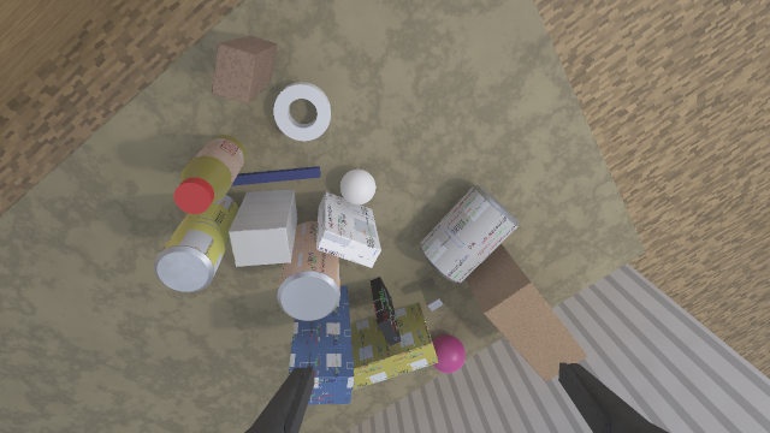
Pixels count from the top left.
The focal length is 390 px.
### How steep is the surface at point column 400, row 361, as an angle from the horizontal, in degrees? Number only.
1

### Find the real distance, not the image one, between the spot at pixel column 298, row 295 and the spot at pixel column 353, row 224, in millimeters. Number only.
97

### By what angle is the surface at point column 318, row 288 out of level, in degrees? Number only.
0

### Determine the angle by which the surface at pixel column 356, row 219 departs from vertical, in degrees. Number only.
0

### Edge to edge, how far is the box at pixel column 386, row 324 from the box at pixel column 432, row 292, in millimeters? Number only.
46

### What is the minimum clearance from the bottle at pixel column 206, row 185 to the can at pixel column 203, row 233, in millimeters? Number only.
28

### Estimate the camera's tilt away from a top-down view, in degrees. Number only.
28

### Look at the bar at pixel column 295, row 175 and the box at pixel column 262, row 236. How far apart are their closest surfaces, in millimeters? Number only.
12

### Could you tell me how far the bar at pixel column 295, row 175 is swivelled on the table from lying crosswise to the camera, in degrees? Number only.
3

